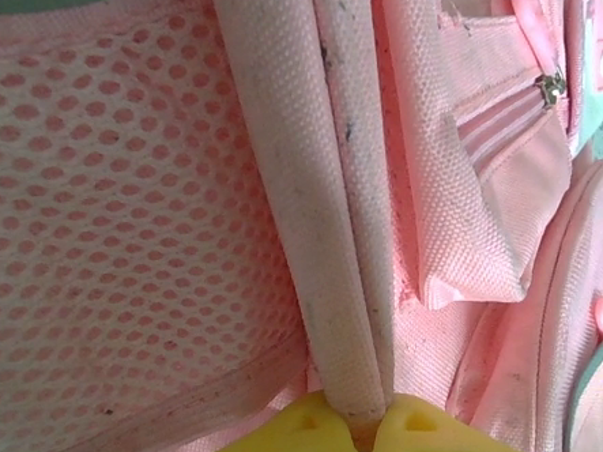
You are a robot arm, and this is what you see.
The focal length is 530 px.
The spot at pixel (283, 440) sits 75 mm from the camera.
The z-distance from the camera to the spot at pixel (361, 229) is 74 mm.
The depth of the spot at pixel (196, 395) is 90 mm.
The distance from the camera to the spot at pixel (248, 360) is 92 mm.
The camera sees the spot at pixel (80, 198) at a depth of 73 mm.
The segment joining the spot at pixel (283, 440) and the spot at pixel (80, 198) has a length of 43 mm.
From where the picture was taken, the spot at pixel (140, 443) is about 85 mm away.
